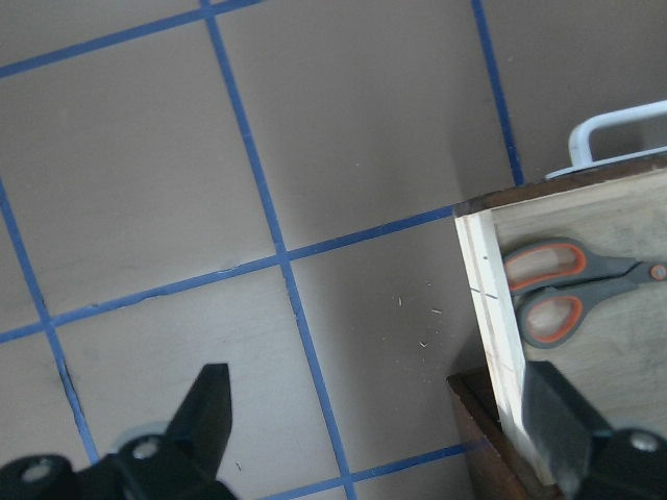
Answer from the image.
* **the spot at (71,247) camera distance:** 47.8 cm
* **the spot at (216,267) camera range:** 47.6 cm
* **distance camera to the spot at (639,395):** 36.2 cm
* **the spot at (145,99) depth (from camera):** 47.6 cm
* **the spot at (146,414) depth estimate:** 47.8 cm
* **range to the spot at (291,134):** 47.3 cm
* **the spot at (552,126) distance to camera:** 47.2 cm
